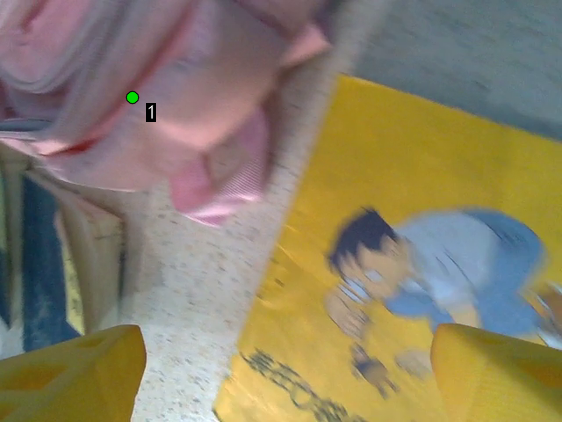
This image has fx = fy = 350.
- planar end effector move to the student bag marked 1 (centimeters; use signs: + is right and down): (-6.0, -5.4)
